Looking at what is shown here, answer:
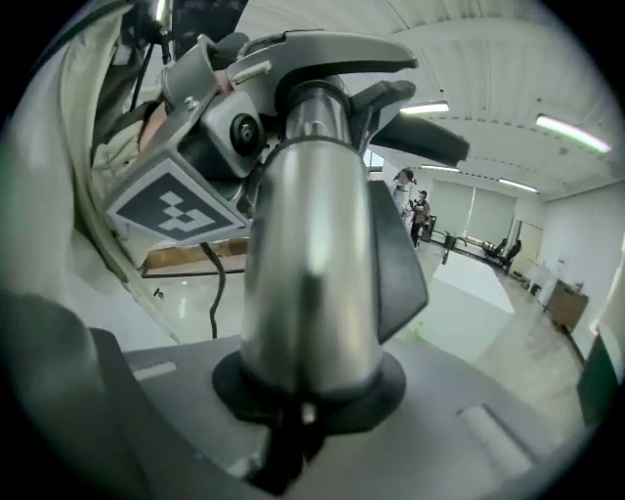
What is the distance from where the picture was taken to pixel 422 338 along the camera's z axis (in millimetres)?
1032

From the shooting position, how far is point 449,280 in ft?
2.974

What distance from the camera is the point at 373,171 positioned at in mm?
6241

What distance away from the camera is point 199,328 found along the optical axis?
0.910 metres

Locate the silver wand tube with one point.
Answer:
(312, 265)

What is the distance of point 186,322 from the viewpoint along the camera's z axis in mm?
916
